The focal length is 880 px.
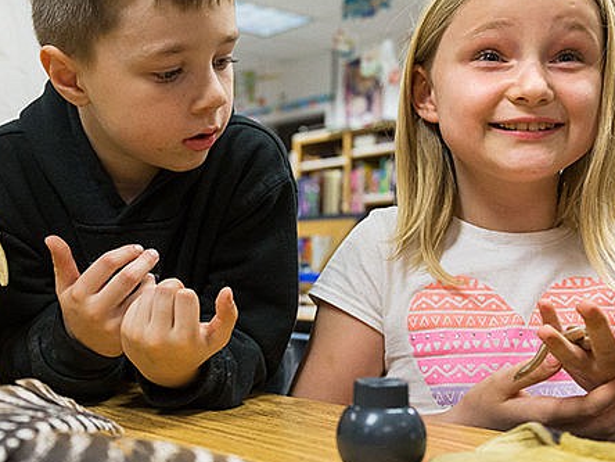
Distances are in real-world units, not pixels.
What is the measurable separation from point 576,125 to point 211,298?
52 cm

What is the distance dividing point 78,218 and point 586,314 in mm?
568

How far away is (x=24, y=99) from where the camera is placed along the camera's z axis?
1844mm

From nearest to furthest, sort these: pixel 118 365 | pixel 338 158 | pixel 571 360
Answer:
pixel 571 360 → pixel 118 365 → pixel 338 158

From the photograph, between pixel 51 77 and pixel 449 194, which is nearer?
pixel 51 77

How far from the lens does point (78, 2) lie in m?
0.95

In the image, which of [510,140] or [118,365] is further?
[510,140]

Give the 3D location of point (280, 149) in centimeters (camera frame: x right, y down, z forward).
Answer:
(-3, -10, 108)

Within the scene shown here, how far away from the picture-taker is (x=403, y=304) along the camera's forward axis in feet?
3.90

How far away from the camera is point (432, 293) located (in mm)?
1188

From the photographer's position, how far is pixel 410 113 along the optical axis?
1315 mm

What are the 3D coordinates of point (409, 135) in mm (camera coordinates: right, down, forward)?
(151, -142, 1309)

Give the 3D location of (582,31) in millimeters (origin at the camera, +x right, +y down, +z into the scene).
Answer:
(353, -256, 1134)

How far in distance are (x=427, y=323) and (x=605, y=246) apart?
260 millimetres

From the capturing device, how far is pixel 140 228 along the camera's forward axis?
3.26 feet

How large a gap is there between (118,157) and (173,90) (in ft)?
0.49

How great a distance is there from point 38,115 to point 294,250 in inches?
13.6

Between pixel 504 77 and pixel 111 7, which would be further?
pixel 504 77

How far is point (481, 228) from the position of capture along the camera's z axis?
4.11 ft

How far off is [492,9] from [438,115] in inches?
6.7

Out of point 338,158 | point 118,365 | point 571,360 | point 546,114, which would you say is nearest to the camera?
point 571,360

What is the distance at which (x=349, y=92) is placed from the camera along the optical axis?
25.4 ft

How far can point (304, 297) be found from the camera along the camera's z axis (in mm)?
3108
